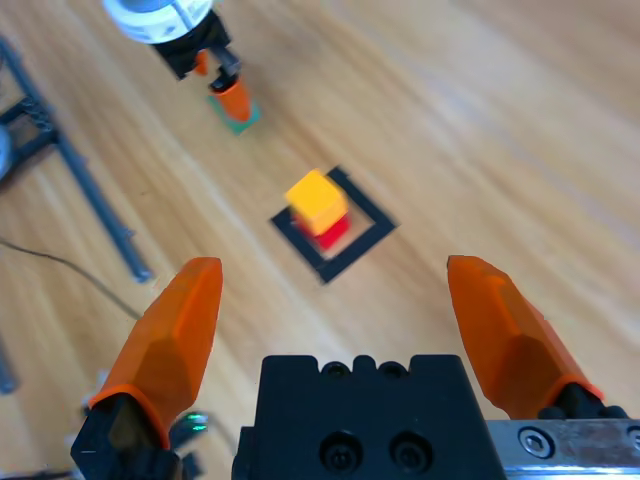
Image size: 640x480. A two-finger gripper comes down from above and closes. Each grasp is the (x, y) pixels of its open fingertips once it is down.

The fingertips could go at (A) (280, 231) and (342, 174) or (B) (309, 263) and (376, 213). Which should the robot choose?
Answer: A

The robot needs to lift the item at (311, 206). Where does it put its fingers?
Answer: [[295, 230], [342, 188]]

